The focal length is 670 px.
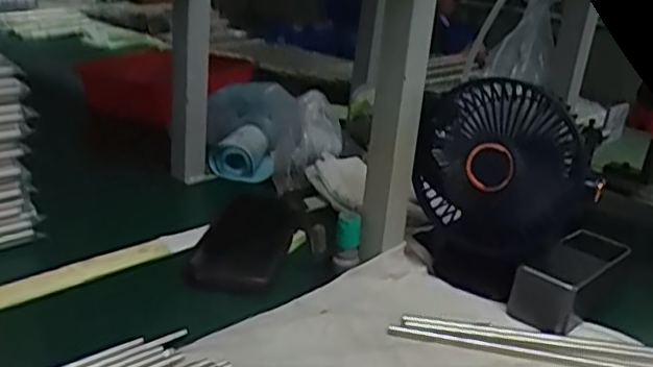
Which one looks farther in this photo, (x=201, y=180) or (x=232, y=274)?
(x=201, y=180)

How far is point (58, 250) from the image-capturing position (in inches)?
24.22

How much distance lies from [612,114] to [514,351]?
48.9 cm

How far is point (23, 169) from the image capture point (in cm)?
60.2

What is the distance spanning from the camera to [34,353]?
20.17 inches

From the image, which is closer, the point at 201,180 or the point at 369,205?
the point at 369,205

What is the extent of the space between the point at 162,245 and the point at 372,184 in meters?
0.210

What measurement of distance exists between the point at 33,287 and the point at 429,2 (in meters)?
0.404

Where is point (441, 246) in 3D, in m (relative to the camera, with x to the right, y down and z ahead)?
(0.115, 0.063, 0.666)

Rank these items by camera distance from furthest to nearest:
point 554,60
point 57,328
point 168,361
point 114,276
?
point 554,60, point 114,276, point 57,328, point 168,361

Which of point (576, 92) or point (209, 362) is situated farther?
point (576, 92)

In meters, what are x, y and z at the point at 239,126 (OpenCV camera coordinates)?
(-0.120, -0.078, 0.917)

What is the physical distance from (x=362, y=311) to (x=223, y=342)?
12.1cm

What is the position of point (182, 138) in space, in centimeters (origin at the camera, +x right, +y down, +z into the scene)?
(-18.6, -5.8, 86.0)

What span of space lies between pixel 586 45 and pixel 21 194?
2.123 ft

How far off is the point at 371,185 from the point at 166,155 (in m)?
0.334

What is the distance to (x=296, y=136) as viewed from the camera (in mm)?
819

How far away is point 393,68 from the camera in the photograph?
56.2 centimetres

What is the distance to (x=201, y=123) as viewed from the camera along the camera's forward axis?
884mm

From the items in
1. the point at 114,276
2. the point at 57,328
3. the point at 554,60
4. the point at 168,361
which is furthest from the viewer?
the point at 554,60

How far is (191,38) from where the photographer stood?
0.827 metres

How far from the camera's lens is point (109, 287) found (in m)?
0.572

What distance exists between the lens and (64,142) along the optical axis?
70.9 centimetres
